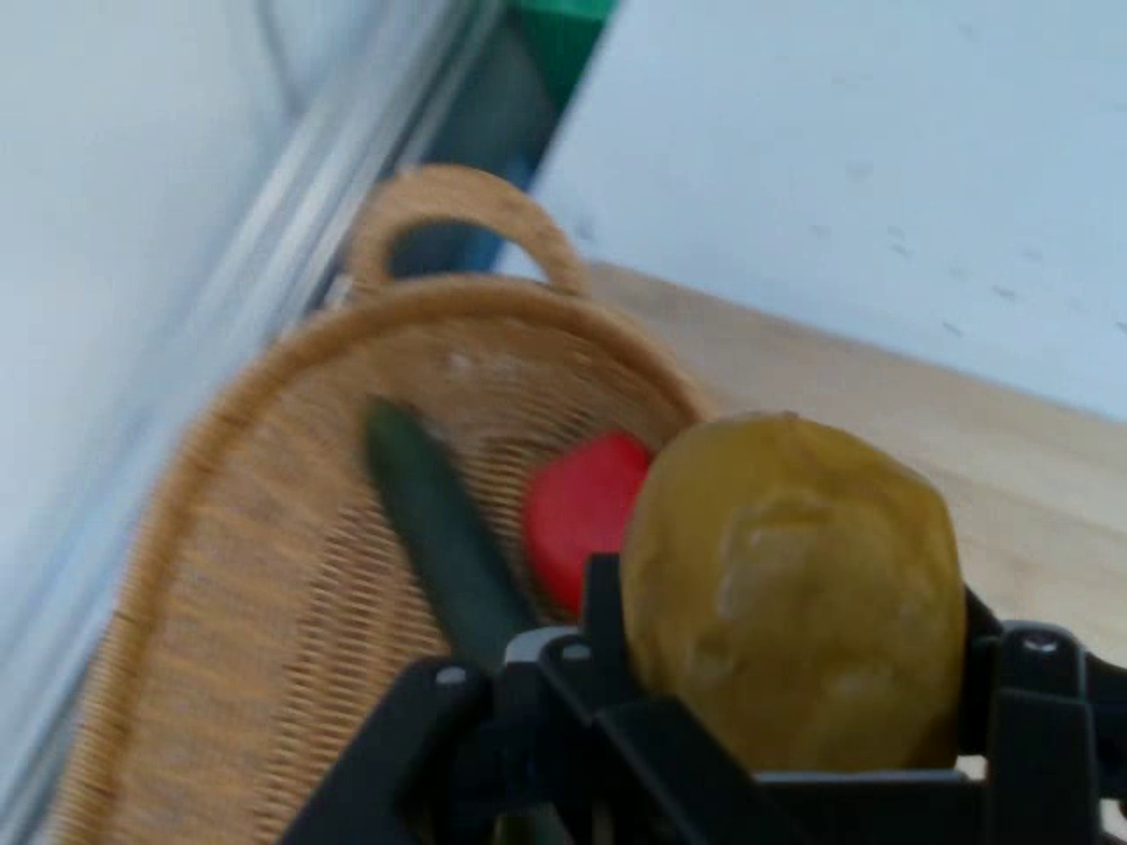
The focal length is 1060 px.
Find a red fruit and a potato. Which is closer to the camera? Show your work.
Red fruit: pixel (590, 502), depth: about 41.1 cm
Potato: pixel (796, 590), depth: about 13.4 cm
Compare the depths: 13.4 < 41.1
Closer to the camera: potato
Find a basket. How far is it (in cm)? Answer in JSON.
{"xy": [231, 583], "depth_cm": 49.0}
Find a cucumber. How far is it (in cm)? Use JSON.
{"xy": [442, 530], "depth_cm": 44.8}
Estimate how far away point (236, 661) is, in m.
0.481
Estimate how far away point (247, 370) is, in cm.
49.1
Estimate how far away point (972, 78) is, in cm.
53.6
